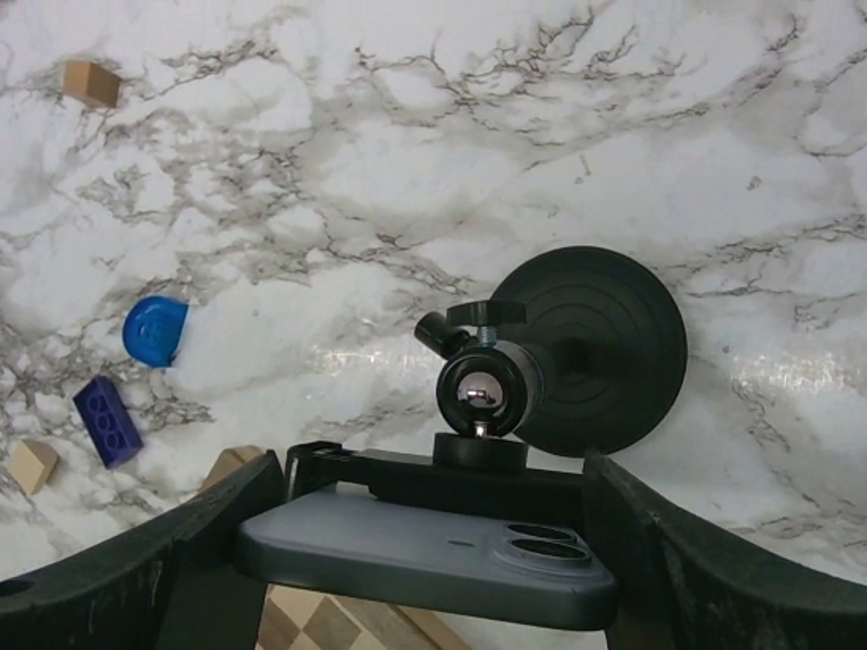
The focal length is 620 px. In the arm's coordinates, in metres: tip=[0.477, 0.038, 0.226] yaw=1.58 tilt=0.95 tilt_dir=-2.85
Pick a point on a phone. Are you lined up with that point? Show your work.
Phone: at (357, 546)
Going straight down, the gripper lands at: (458, 459)
Offset right in the picture ≈ 0.002 m
Offset up in the picture ≈ -0.010 m
Picture right, in the arm's axes = (cos(yaw), sin(yaw)) = (cos(1.58), sin(1.58)) = (-0.009, 1.000)
Picture up, in the arm's axes = (-sin(yaw), cos(yaw)) = (-1.000, -0.009)
Move = offset right · picture right + offset up · picture up = 0.002 · (-0.009, 1.000) + (-0.010) · (-1.000, -0.009) = (0.010, 0.002) m
Goal = tip + move = (0.477, 0.038) + (0.010, 0.002) = (0.487, 0.040) m
Distance to move = √(0.010² + 0.002²) = 0.010 m
Lined up (within 0.02 m)? 0.010 < 0.02, so yes
